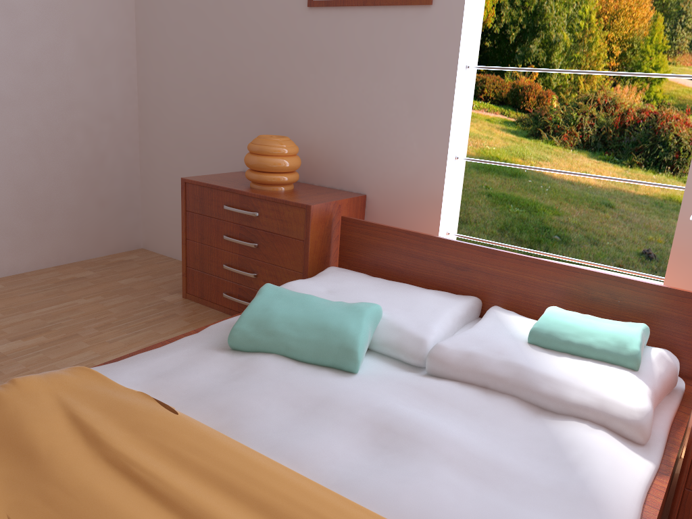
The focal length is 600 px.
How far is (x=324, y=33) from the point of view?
2758 mm

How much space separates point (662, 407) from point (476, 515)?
2.62 ft

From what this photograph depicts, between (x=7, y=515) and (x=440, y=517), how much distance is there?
800mm

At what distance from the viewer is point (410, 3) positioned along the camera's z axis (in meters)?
2.47

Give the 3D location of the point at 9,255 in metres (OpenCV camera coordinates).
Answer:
(-1.80, -0.02, 3.21)

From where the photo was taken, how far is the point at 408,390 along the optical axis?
1.65 metres

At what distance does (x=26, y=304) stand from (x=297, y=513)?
2.29 meters

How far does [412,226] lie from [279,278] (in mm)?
638

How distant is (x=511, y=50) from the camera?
13.8 ft

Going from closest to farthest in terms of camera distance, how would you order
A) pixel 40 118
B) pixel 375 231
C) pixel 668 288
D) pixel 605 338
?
pixel 605 338 < pixel 668 288 < pixel 375 231 < pixel 40 118

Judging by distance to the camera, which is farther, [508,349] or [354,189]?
[354,189]

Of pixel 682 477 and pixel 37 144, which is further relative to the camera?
pixel 37 144

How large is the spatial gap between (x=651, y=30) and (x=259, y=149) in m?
2.75

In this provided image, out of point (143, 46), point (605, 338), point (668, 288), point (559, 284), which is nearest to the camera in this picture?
point (605, 338)

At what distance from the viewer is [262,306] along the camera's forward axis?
1862 mm

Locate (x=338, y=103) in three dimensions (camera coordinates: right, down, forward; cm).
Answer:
(-3, -72, 279)

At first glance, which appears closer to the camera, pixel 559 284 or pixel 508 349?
pixel 508 349

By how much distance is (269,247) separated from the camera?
266 cm

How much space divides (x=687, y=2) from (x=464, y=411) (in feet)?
11.1

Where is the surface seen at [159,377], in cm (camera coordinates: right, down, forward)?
(-51, 32, 163)

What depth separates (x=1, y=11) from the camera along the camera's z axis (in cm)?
292

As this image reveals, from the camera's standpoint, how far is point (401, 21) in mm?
2525

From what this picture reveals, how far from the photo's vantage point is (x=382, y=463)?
1.34 metres
